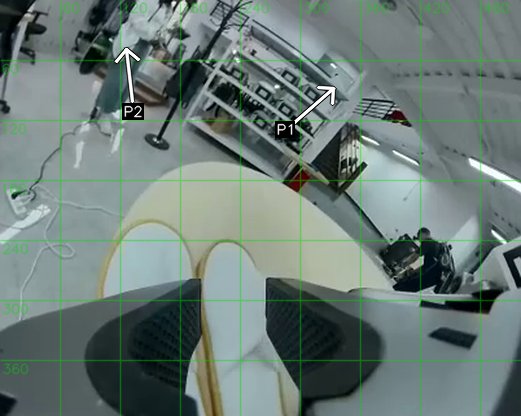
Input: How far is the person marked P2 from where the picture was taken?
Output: 1.11 metres
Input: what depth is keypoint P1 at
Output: 2.77 metres
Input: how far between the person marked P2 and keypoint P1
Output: 2.91 metres
